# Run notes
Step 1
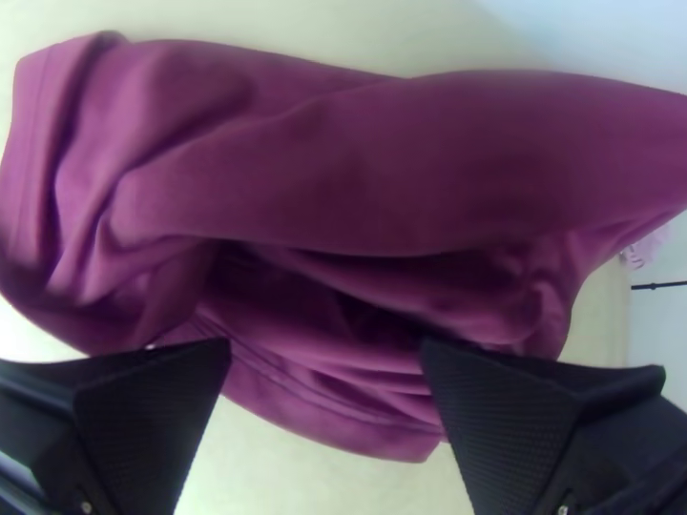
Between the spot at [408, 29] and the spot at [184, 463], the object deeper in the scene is the spot at [408, 29].
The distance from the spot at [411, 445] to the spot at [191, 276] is 136 millimetres.
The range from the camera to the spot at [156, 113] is 91 millimetres.
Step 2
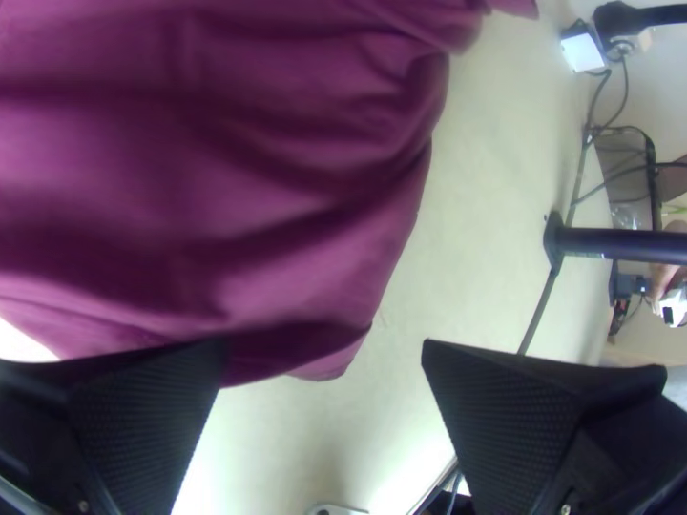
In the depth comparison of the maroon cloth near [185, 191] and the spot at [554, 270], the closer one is the maroon cloth near [185, 191].
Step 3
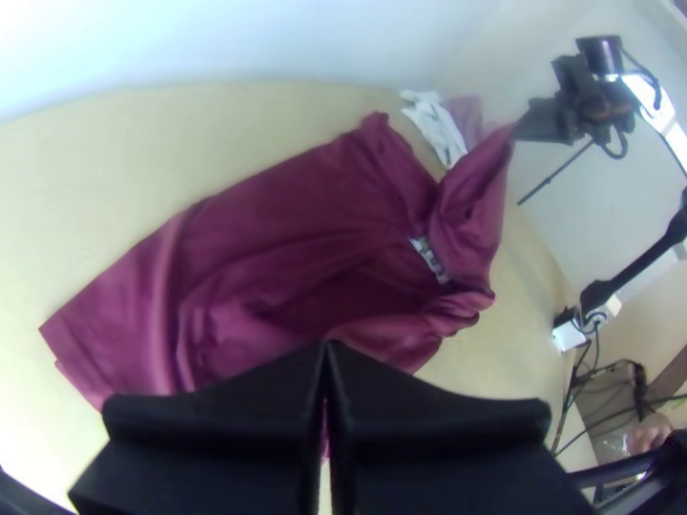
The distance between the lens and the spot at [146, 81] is 427 millimetres.
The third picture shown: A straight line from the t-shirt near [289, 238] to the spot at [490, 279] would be 359 millimetres long.
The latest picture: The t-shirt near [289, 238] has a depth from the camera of 319 millimetres.
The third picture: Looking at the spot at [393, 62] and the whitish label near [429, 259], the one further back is the spot at [393, 62].
